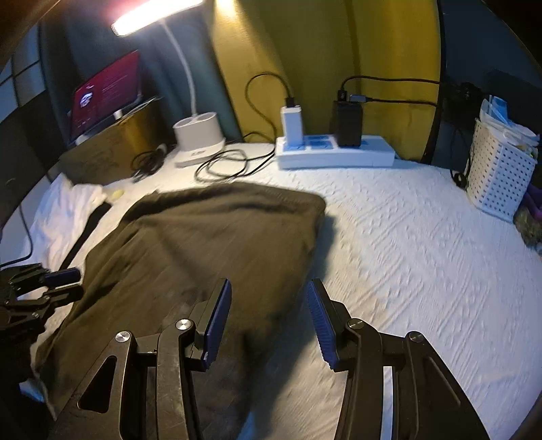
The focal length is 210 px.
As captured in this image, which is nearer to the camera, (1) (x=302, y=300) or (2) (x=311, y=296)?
(2) (x=311, y=296)

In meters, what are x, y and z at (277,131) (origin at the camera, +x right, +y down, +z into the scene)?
(0.015, -0.183, 0.349)

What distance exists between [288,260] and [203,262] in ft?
0.239

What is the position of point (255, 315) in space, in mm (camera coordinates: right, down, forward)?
(-10, 55, 131)

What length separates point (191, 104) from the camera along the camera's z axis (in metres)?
0.346

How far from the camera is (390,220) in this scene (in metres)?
0.206

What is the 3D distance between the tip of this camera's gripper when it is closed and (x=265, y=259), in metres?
0.034

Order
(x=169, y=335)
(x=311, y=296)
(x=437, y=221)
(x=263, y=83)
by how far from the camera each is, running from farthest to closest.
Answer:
(x=263, y=83), (x=437, y=221), (x=311, y=296), (x=169, y=335)

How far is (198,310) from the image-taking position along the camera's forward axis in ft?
0.285

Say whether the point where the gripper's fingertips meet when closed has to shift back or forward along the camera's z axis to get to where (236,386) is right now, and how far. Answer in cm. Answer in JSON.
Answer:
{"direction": "back", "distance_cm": 2.5}

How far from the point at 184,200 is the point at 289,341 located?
201 mm

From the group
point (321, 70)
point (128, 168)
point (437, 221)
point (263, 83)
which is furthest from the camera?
point (128, 168)

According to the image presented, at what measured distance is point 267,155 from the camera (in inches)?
13.33

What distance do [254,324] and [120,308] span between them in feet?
0.444

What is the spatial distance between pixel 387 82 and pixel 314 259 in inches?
10.65

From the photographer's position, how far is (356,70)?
0.224 m

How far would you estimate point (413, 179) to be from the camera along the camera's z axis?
0.249m

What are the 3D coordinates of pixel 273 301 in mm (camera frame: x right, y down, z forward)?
(3, 47, 137)

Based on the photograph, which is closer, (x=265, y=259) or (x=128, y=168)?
(x=265, y=259)

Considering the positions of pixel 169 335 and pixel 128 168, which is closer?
pixel 169 335

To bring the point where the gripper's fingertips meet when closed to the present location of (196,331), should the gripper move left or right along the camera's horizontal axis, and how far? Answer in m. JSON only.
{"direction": "left", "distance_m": 0.030}

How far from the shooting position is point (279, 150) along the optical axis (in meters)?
0.297

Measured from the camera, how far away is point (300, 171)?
0.293 meters

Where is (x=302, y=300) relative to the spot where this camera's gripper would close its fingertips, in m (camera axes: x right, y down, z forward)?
(0.026, 0.019, 0.036)

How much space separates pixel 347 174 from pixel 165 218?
0.815 ft

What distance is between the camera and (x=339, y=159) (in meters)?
0.281

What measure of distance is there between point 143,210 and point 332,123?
0.992ft
